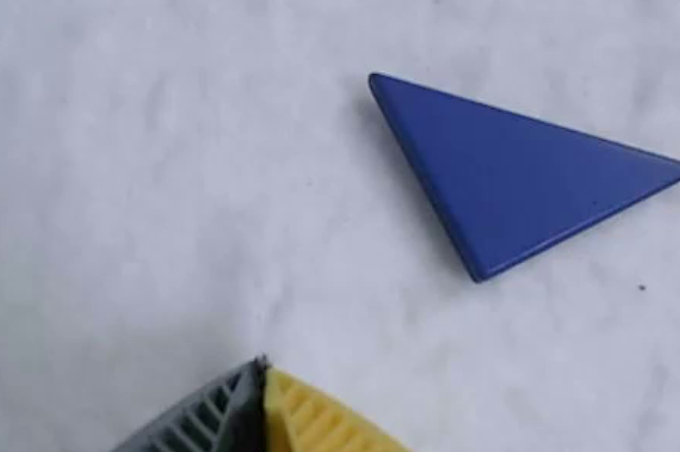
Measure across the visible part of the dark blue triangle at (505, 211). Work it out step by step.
True size ≈ 3.2 cm
Endpoints: (486, 280), (533, 119)
Size in pixels = sqrt((533 - 486)^2 + (280 - 119)^2) = 168 px
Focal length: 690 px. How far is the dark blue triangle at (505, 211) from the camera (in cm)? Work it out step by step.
Depth = focal length * true size / size in pixels = 690 * 3.2 / 168 = 13.1 cm
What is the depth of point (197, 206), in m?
0.14
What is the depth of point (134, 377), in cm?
13.9
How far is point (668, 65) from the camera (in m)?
0.14
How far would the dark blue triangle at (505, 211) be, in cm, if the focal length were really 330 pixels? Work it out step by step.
Depth = focal length * true size / size in pixels = 330 * 3.2 / 168 = 6.3 cm
